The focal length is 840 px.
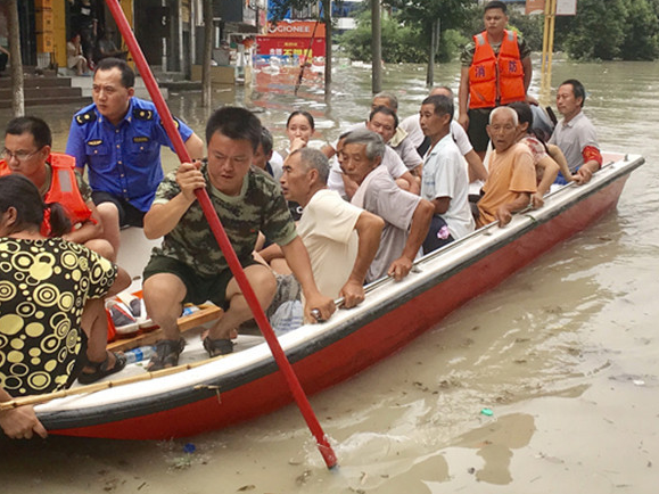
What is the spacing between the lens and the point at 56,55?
57.7ft

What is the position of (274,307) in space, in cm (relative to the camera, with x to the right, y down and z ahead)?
(-27, 30, 410)

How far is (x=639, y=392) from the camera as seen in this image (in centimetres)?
391

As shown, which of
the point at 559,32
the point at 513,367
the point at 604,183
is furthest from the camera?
the point at 559,32

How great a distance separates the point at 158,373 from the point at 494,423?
1445mm

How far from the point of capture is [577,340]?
15.0 feet

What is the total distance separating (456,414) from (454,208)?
1.58 meters

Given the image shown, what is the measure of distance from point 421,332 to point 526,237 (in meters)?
1.29

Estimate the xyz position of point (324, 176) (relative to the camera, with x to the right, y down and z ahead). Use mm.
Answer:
(-22, -333, 4001)

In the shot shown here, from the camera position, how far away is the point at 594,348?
175 inches

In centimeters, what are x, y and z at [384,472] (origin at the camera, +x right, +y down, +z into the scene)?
(20, 84, 315)

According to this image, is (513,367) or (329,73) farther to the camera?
(329,73)

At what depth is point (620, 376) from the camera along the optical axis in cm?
408

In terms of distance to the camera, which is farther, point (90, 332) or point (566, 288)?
point (566, 288)

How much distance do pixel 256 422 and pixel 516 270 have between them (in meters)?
2.67

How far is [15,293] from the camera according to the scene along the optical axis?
8.77 feet

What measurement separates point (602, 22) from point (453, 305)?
154ft

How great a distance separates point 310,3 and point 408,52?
21.6m

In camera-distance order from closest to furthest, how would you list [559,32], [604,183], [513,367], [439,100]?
[513,367], [439,100], [604,183], [559,32]

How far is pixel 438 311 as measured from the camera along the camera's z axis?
4.56m

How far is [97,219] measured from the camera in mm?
3870

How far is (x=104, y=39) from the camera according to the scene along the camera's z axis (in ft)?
61.0

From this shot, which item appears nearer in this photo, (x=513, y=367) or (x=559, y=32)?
(x=513, y=367)
